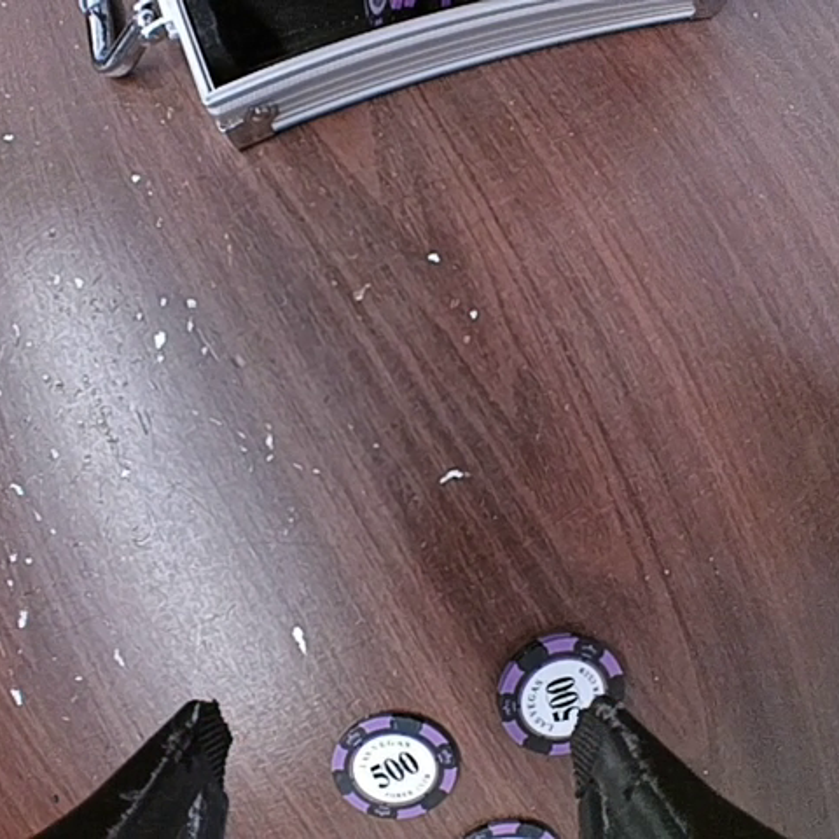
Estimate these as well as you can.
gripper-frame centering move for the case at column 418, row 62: Right 0.7 cm, then up 12.5 cm.
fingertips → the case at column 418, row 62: 18.9 cm.
